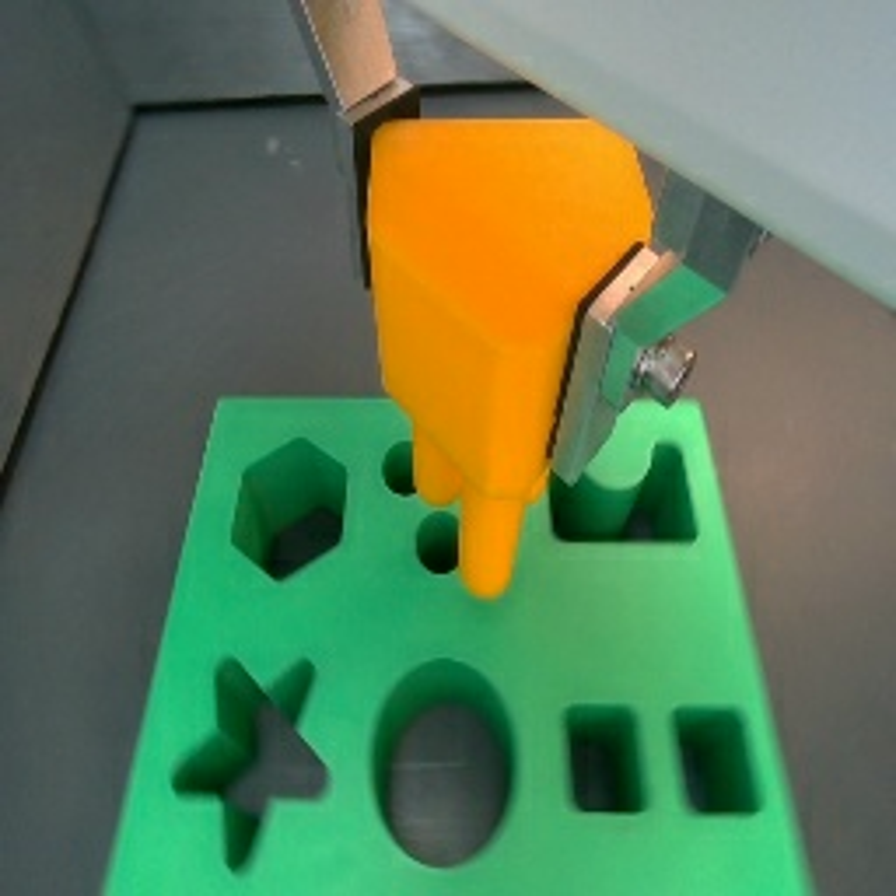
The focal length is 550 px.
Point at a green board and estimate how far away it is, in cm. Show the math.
Location: (617, 680)
Opposite edges: (162, 647), (750, 647)
Apparent size = 750 - 162 = 588 px
Real size ≈ 22.6 cm
Depth = focal length · real size / apparent size = 550 · 22.6 / 588 = 21.1 cm
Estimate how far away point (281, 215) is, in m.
0.390
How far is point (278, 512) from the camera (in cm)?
27.3
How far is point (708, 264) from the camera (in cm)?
8.9
